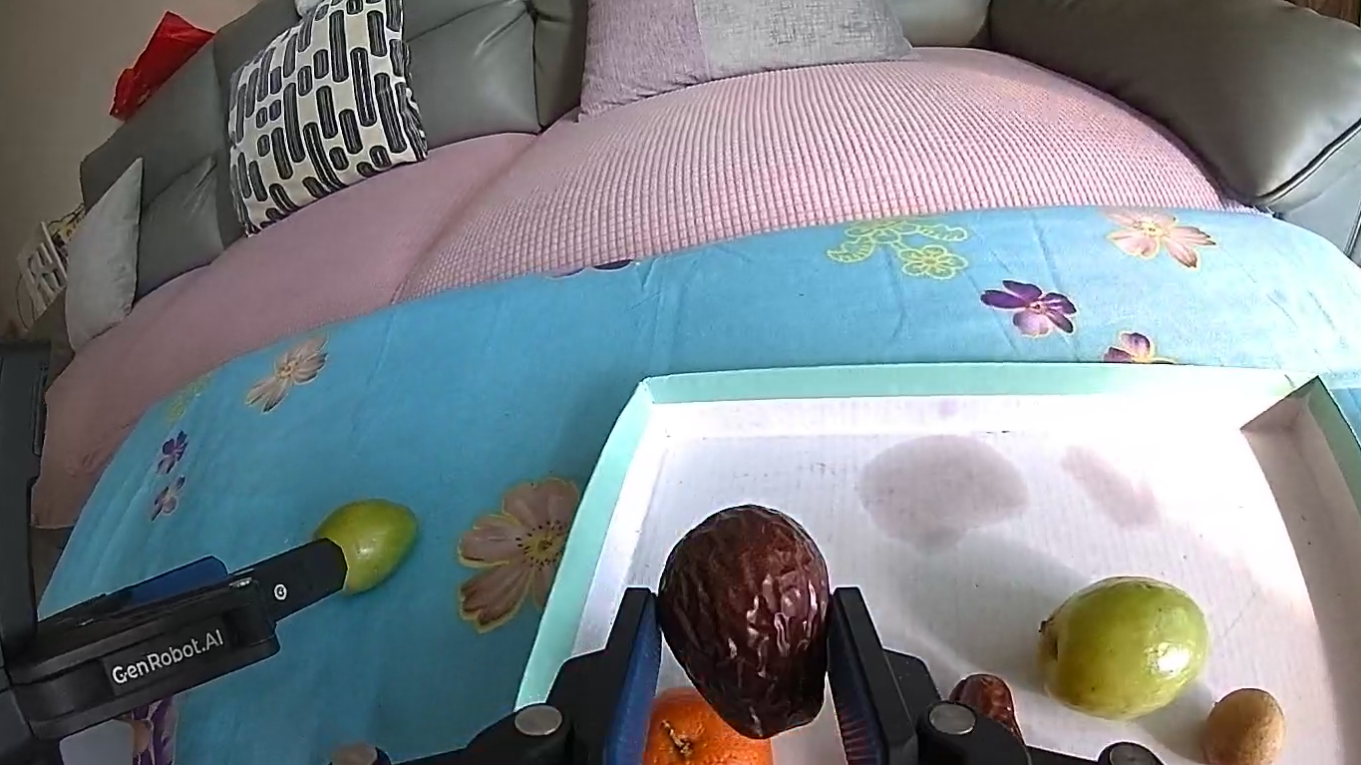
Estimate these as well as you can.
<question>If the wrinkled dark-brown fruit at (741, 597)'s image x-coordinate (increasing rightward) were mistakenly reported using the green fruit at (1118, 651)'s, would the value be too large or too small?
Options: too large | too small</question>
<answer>too large</answer>
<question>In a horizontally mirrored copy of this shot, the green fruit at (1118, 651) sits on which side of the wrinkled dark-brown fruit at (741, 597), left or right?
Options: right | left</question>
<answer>left</answer>
